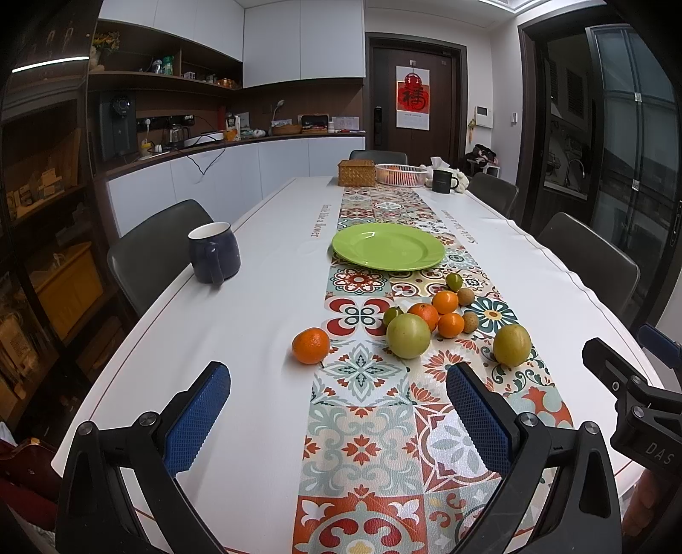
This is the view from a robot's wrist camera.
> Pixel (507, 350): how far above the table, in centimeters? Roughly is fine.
Approximately 3 cm
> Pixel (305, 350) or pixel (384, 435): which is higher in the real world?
Pixel (305, 350)
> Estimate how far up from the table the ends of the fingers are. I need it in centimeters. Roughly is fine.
Approximately 12 cm
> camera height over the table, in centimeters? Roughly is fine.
Approximately 22 cm
